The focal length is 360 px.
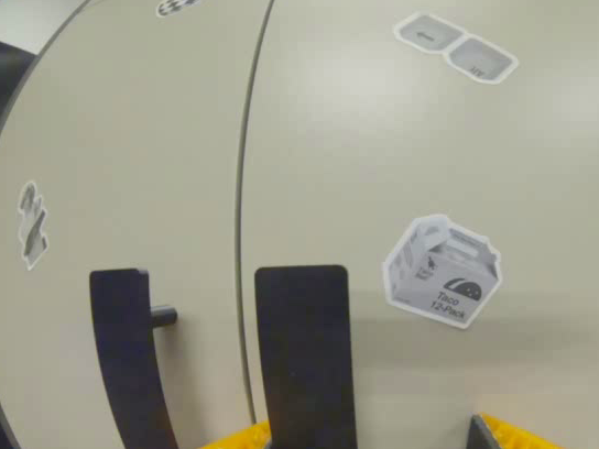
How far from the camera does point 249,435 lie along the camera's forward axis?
11.3 cm

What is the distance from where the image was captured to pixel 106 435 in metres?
0.145

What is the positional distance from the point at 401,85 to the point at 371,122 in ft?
0.089

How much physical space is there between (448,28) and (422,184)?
0.107 m

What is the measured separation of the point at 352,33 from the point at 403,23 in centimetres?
2.8

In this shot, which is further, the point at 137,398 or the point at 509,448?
the point at 137,398

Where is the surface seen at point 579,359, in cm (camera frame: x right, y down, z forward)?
(12.1, 6.3, 10.8)

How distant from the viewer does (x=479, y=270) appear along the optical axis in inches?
4.95

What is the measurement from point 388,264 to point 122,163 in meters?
0.144

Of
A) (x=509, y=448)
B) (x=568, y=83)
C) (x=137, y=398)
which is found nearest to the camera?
(x=509, y=448)

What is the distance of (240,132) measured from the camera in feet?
0.520

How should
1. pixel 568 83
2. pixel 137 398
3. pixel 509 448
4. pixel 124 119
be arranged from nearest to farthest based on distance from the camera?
pixel 509 448, pixel 137 398, pixel 568 83, pixel 124 119

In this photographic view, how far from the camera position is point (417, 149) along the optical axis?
141 mm

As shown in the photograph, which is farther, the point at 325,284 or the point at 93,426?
the point at 93,426

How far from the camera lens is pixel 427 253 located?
0.431 ft

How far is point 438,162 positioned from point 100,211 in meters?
0.164

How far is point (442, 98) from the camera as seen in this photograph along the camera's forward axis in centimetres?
14.3

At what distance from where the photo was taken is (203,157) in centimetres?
15.9

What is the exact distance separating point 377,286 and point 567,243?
0.087m

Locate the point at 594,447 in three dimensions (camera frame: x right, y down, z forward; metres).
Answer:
(0.141, 0.120, 0.094)

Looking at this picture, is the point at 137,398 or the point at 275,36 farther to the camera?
the point at 275,36

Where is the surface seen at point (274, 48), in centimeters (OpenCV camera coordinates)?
(-1.8, -10.5, 16.6)

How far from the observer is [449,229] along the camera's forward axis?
0.131 m
